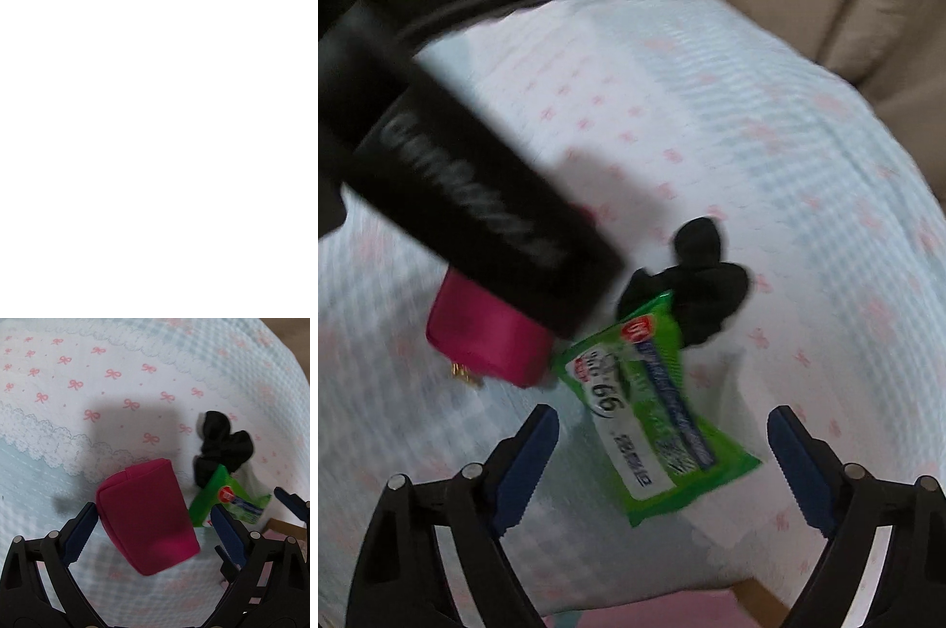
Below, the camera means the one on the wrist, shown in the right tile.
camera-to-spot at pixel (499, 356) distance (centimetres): 12.2
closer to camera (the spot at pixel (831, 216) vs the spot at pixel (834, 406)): spot at pixel (834, 406)
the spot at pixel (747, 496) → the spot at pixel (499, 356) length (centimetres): 16.8
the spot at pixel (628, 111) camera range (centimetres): 22.2
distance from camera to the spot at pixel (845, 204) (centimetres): 23.0
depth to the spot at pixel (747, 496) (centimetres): 15.5
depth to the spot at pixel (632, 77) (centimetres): 23.9
